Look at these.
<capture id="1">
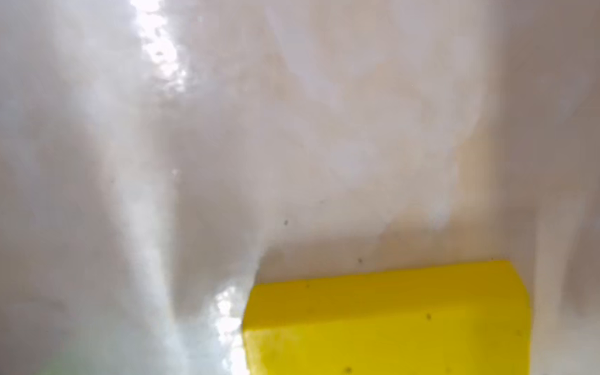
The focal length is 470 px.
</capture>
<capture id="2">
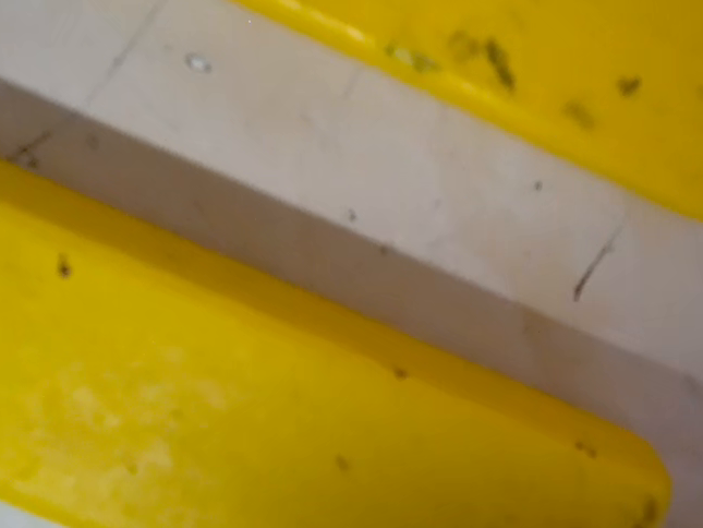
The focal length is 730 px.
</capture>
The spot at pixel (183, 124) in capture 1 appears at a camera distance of 0.10 metres.
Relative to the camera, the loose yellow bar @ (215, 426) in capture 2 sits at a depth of 0.08 metres.
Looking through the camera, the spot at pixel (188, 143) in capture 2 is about 0.09 metres away.
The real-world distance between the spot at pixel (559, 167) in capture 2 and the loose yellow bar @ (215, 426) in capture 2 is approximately 0.05 metres.
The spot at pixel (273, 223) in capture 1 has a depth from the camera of 0.11 metres.
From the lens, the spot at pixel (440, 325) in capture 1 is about 0.10 metres away.
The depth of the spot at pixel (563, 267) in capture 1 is 0.11 metres.
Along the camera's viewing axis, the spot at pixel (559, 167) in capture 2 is 0.08 metres out.
